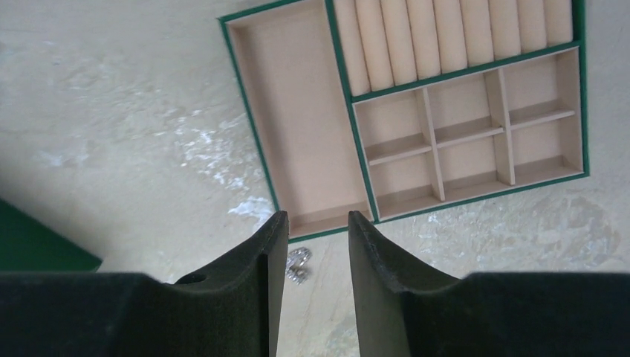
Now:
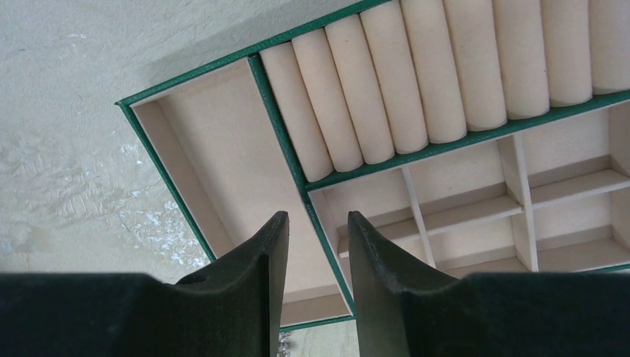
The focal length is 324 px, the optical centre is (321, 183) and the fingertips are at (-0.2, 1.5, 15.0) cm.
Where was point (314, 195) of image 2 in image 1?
[356, 106]
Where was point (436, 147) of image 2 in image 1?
[445, 75]
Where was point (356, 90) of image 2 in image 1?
[394, 28]
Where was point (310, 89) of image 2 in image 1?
[362, 25]
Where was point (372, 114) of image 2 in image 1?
[404, 46]
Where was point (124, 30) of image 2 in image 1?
out of view
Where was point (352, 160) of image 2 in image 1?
[386, 81]
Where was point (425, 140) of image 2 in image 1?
[438, 70]
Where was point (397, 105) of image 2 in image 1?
[421, 41]
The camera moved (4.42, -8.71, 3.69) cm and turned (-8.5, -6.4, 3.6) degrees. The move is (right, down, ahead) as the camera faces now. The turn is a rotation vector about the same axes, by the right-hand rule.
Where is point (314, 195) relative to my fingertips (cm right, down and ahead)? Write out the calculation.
Match in image 1: (356, 106)
Lens distortion: small
With the camera's turn undone = (356, 106) rotated by (8.5, 6.4, -3.6) degrees = (389, 48)
Disparity in y = 48 − 195 = -147 px
Pixels from centre = 48 − 183 = -135 px
Depth = (focal length × move down − pixels from centre × move ahead) ÷ disparity = (324 × (-8.71) − (-135) × 3.69) ÷ (-147) = (-2822.04 − (-498.15)) ÷ (-147) = -2323.89 ÷ (-147) = 15.8 cm
Right of the camera = (x − centre x) × depth ÷ focal length = (314 − 321) × 15.8 ÷ 324 = -0.3 cm
Down from the camera = (y − centre y) × depth ÷ focal length = (195 − 183) × 15.8 ÷ 324 = 0.6 cm
From the fingertips = (right, down, depth) − fingertips = (-0.3, 0.6, 15.8) − (-0.2, 1.5, 15.0) = (-0.1, -0.9, 0.8) cm
Is that point where the fingertips would close? maybe
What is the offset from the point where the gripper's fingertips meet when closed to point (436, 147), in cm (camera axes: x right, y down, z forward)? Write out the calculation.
Match in image 1: (445, 75)
Lens distortion: small
With the camera's turn undone = (445, 75) rotated by (8.5, 6.4, -3.6) degrees = (489, 1)
Disparity in y = 1 − 147 = -146 px
Pixels from centre = 1 − 183 = -182 px
Depth = (focal length × move down − pixels from centre × move ahead) ÷ disparity = (324 × (-8.71) − (-182) × 3.69) ÷ (-146) = (-2822.04 − (-671.58)) ÷ (-146) = -2150.46 ÷ (-146) = 14.7 cm
Right of the camera = (x − centre x) × depth ÷ focal length = (436 − 321) × 14.7 ÷ 324 = 5.2 cm
Down from the camera = (y − centre y) × depth ÷ focal length = (147 − 183) × 14.7 ÷ 324 = -1.6 cm
From the fingertips = (right, down, depth) − fingertips = (5.2, -1.6, 14.7) − (-0.2, 1.5, 15.0) = (5.4, -3.1, -0.3) cm
Is that point where the fingertips would close? no
